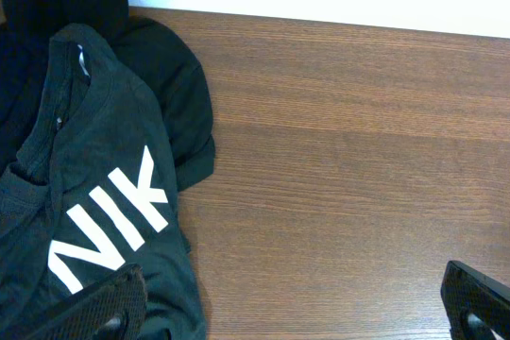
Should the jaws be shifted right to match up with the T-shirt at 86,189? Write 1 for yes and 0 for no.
0
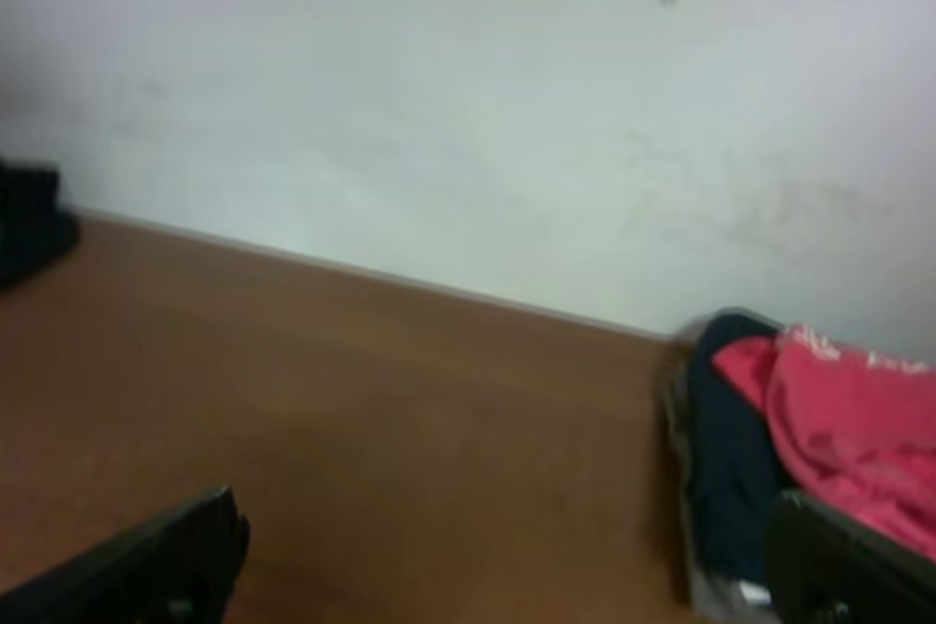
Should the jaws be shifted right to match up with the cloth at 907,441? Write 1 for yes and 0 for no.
1
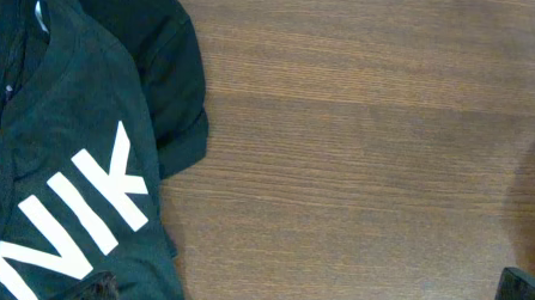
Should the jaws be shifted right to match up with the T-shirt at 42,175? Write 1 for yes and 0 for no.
0
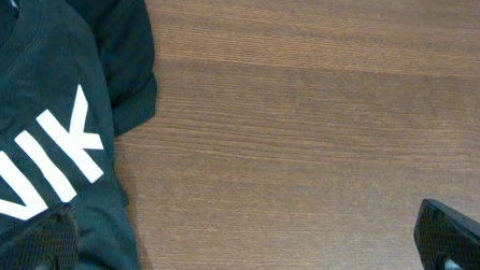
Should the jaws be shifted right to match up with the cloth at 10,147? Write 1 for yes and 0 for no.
0
